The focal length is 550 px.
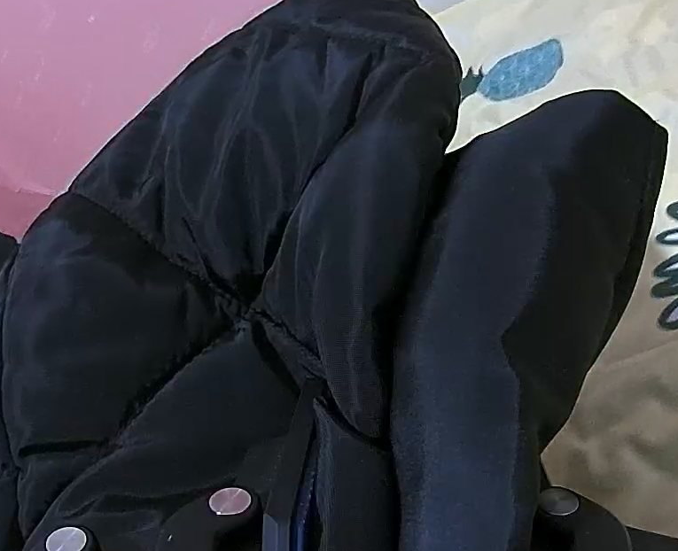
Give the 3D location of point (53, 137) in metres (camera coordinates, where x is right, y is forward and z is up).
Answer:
(-0.652, 1.092, 0.303)

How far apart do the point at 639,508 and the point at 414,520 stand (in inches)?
6.54

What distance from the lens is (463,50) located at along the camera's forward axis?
0.646 m

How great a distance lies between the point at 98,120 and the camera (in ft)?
3.377

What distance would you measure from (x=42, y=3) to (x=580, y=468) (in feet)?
3.680

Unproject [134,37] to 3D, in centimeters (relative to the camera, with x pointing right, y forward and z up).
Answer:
(-38.0, 88.0, 42.6)

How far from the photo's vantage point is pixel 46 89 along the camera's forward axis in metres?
1.001

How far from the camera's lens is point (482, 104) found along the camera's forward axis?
20.98 inches

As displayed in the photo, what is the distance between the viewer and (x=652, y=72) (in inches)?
15.55

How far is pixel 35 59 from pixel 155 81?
30.6 centimetres

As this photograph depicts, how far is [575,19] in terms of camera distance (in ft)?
1.736

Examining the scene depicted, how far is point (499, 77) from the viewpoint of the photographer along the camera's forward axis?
0.548 meters

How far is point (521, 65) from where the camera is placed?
53.4cm

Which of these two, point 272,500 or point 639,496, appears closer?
point 272,500

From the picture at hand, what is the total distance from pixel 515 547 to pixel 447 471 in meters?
0.016

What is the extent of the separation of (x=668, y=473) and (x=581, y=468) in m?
0.042

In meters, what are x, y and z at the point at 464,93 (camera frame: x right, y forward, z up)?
(0.138, 0.573, 0.202)

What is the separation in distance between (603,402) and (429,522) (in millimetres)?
197

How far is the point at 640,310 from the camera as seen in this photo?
25.7 cm
